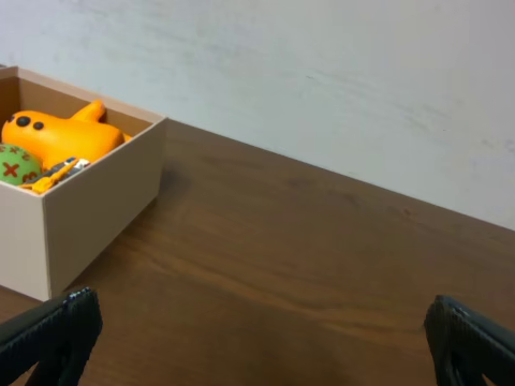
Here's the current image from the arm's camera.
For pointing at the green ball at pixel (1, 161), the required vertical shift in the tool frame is down.
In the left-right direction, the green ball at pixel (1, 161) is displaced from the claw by 20.7 cm to the left.
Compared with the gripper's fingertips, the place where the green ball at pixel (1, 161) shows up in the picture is higher.
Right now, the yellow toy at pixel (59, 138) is 32.0 cm from the gripper tips.
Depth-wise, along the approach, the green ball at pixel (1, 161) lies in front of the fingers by 18.6 cm.
